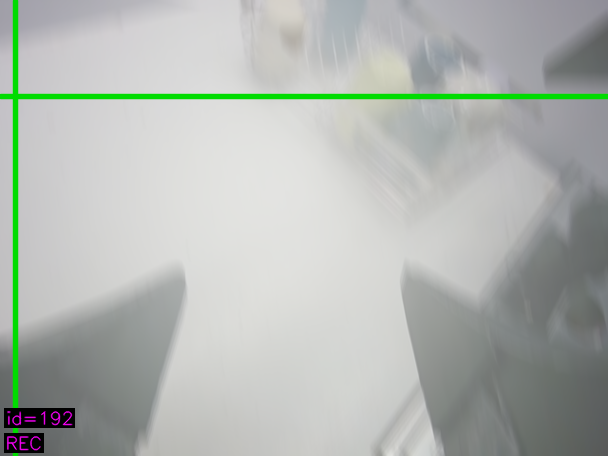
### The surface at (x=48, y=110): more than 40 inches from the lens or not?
No.

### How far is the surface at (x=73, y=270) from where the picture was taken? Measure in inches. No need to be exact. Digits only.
15

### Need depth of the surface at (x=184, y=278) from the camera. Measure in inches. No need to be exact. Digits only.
6

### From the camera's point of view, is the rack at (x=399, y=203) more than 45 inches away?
No.

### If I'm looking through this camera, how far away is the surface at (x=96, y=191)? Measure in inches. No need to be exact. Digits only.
17

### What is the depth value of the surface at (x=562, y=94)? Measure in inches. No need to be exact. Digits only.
25

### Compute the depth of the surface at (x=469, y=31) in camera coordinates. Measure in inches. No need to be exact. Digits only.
27

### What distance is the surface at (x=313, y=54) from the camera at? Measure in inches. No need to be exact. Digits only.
26

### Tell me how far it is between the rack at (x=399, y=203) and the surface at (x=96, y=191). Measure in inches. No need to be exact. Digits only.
16

